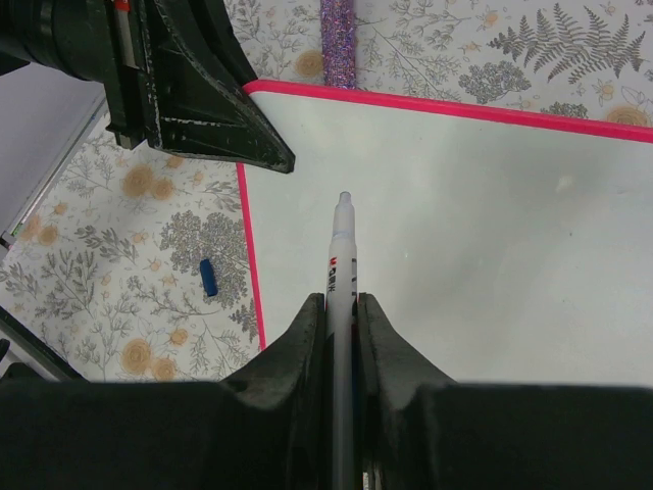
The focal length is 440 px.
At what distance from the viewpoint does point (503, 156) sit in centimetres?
22.4

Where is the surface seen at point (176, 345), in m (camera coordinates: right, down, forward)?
(-0.167, 0.112, 0.495)

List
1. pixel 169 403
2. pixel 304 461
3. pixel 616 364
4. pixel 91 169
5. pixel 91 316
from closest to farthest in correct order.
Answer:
pixel 169 403
pixel 304 461
pixel 616 364
pixel 91 316
pixel 91 169

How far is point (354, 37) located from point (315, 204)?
336 mm

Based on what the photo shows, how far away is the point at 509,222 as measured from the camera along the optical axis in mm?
239

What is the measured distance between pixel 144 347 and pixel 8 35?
34.5 cm

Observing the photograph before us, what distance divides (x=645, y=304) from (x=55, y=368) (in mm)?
588

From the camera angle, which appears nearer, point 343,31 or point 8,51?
point 8,51

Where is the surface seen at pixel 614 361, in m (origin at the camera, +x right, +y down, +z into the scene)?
(0.167, 0.068, 0.246)

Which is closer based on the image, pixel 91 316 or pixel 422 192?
pixel 422 192

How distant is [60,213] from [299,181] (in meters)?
0.458

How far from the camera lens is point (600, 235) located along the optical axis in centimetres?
22.0

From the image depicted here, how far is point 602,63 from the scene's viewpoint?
1.483ft

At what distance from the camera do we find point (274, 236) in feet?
1.006

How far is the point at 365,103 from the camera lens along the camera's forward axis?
24.0 cm

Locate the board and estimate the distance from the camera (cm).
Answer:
[540,245], 23.8 cm

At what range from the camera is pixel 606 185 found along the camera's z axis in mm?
207

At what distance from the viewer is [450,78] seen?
1.625 feet

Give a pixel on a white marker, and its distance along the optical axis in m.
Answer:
(342, 250), 0.151 m
